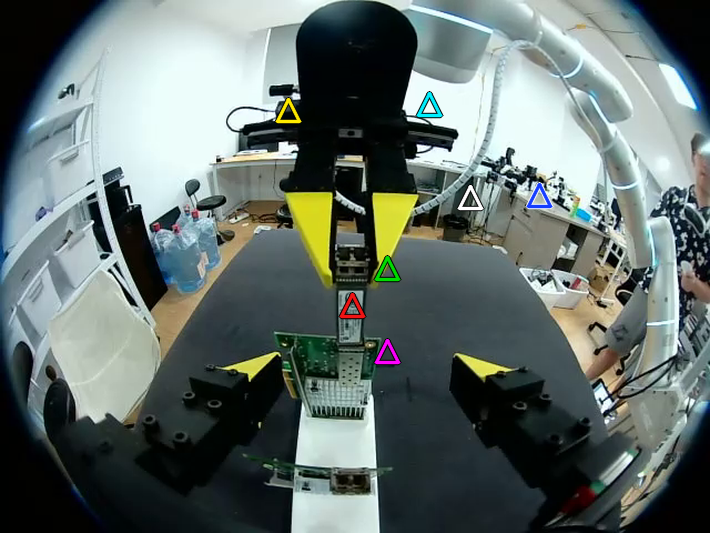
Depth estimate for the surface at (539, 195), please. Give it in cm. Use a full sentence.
The range from the camera to the surface at (539, 195) is 191.4 cm.
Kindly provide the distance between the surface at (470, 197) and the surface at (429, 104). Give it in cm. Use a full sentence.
From the surface at (470, 197) to the surface at (429, 104) it is 120.6 cm.
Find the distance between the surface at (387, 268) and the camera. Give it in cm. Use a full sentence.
In camera coordinates, the surface at (387, 268) has a depth of 47.2 cm.
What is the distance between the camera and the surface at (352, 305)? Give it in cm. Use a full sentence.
The depth of the surface at (352, 305) is 12.1 cm.
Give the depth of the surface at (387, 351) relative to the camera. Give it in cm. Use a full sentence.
The surface at (387, 351) appears at a camera distance of 30.3 cm.
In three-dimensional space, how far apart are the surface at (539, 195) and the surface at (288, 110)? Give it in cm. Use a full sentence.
In the real scene, the surface at (539, 195) and the surface at (288, 110) are separated by 272.5 cm, point to point.
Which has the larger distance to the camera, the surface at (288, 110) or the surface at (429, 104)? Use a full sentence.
As for the surface at (288, 110) and the surface at (429, 104), the farther away is the surface at (429, 104).
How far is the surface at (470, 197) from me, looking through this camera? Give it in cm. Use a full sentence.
The depth of the surface at (470, 197) is 235.1 cm.
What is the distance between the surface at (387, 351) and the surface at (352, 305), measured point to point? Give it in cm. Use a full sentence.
The direct distance between the surface at (387, 351) and the surface at (352, 305) works out to 20.6 cm.
